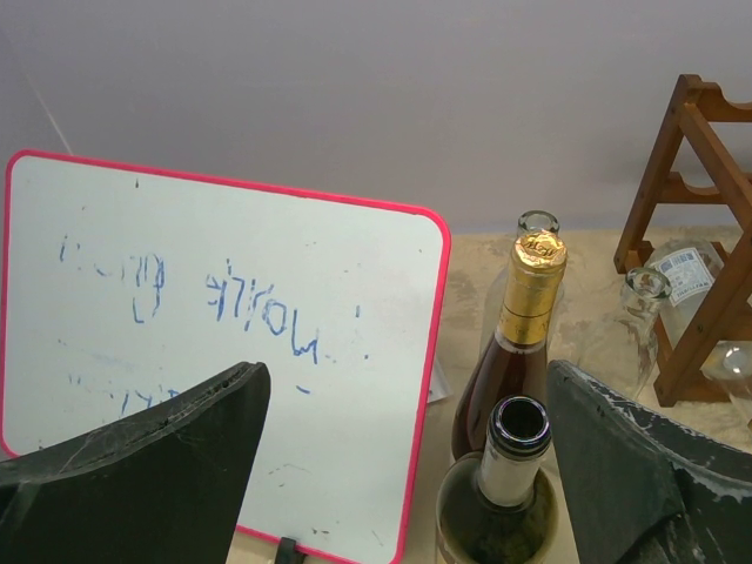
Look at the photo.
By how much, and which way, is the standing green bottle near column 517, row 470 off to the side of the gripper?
48 mm to the right.

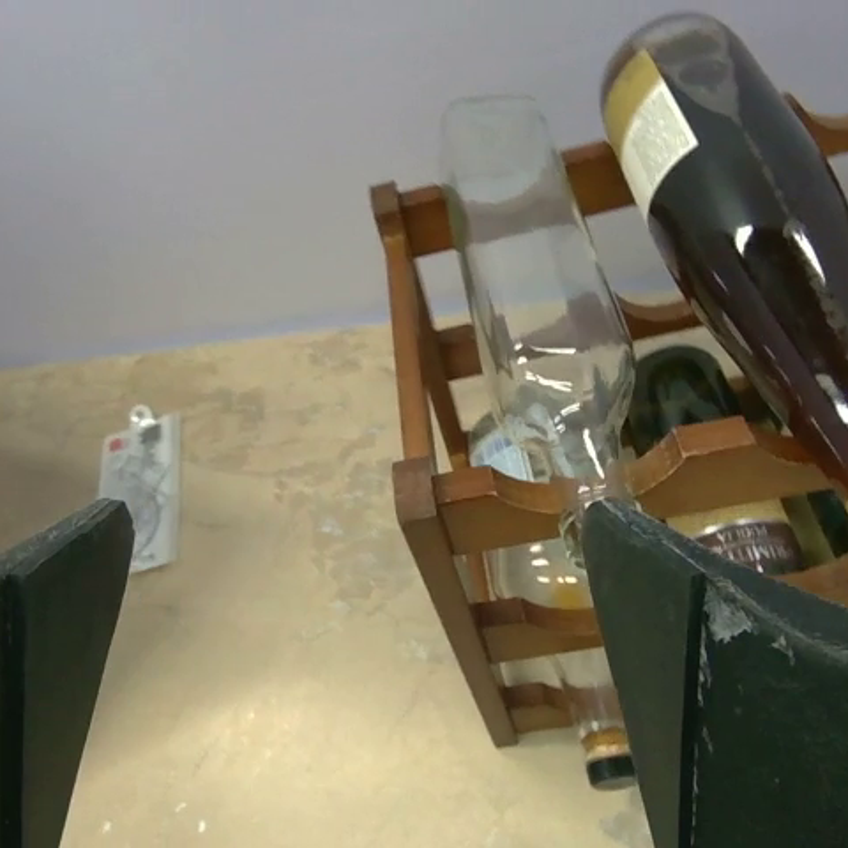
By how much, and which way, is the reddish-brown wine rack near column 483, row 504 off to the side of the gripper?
47 mm to the right.

